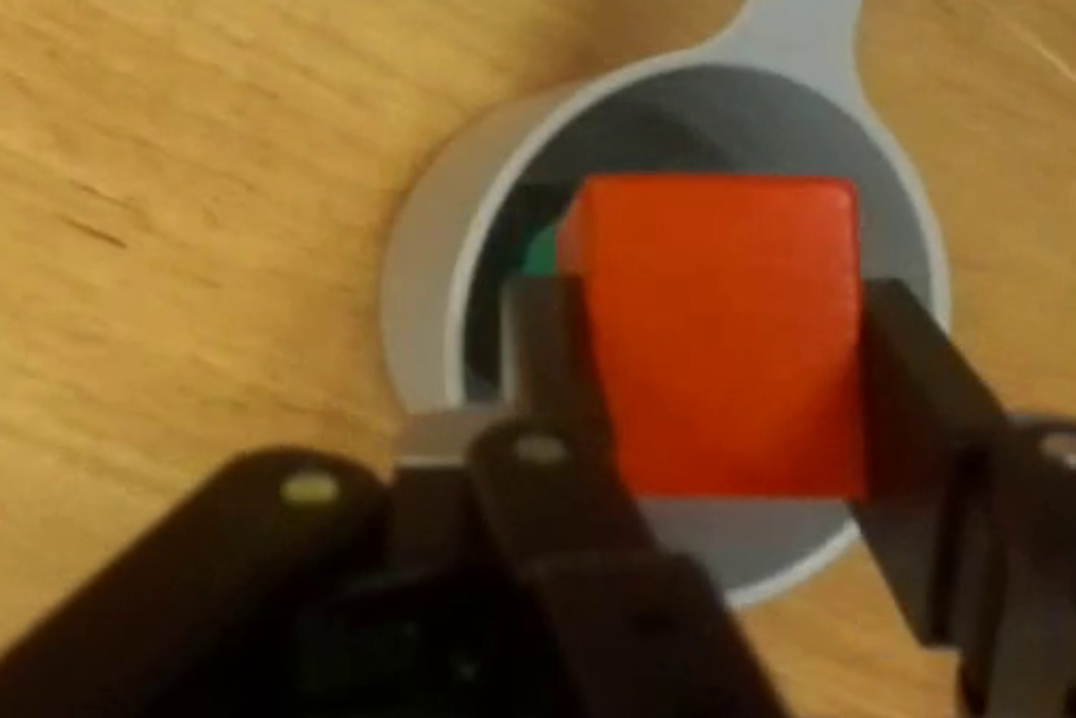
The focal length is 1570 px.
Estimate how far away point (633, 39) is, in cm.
29.8
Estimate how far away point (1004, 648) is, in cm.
12.1
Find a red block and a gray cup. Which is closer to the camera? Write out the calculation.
Red block: pixel (716, 259), depth ≈ 16.2 cm
Gray cup: pixel (744, 103), depth ≈ 25.2 cm
Compare the depths: 16.2 < 25.2
Closer to the camera: red block
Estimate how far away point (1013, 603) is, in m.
0.12
